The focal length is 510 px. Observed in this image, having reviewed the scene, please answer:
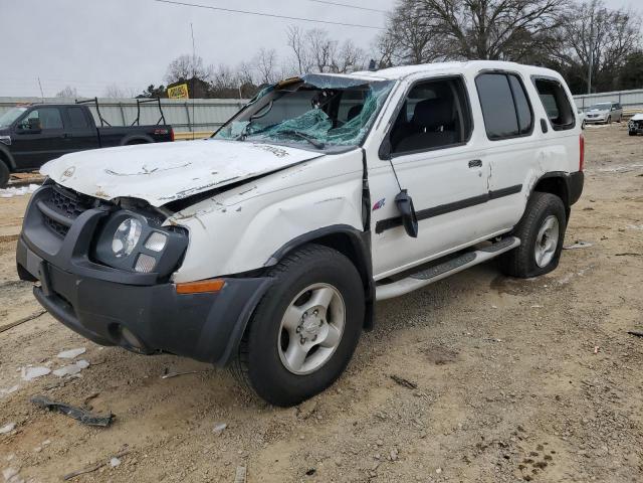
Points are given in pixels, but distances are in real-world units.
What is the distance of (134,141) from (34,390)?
414 inches

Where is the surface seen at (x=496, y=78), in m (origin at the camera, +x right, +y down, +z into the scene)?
(1.42, -1.32, 4.15)

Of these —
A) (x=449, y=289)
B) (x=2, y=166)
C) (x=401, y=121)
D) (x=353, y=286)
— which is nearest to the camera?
(x=353, y=286)

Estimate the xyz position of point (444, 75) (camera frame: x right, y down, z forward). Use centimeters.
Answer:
(88, -119, 367)

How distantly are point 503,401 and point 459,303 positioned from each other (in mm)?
1494

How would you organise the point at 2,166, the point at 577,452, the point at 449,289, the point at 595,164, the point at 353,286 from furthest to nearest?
the point at 595,164, the point at 2,166, the point at 449,289, the point at 353,286, the point at 577,452

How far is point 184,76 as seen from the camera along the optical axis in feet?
137

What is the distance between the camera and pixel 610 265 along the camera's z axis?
5090mm

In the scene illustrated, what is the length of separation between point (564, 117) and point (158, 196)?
4.15 meters

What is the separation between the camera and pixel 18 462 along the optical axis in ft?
8.07

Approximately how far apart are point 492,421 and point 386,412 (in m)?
0.56

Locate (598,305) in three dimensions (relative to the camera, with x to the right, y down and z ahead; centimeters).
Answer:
(224, 52, 413)

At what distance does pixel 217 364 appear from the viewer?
7.89 feet

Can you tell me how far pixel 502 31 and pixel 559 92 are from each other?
4311 centimetres

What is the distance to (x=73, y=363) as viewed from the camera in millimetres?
3393

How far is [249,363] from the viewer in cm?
251

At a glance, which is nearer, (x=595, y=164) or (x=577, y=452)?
(x=577, y=452)

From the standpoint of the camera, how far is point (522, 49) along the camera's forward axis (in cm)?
4228

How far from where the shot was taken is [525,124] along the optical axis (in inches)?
171

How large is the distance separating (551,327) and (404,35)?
43219 mm

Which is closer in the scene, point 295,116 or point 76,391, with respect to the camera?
point 76,391

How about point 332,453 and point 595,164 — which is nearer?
point 332,453

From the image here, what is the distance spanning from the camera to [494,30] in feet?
141
